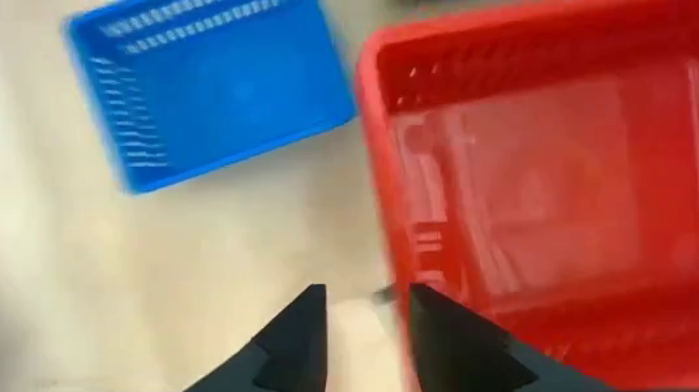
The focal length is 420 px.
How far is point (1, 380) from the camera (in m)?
0.330
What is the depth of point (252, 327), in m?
0.336
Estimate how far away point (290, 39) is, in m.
0.322
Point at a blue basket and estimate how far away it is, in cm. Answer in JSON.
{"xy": [217, 76], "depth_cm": 31.9}
